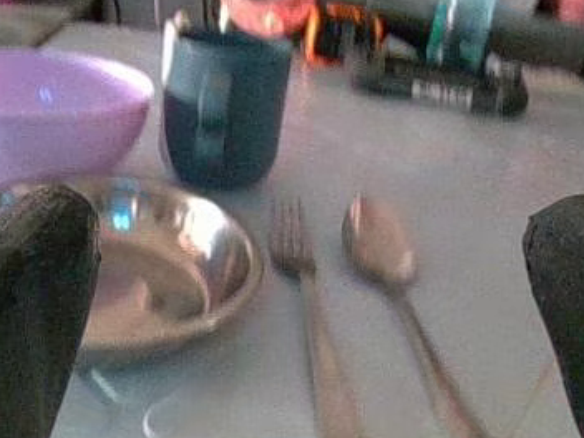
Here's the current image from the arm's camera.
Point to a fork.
(312,334)
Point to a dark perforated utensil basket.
dark perforated utensil basket not visible
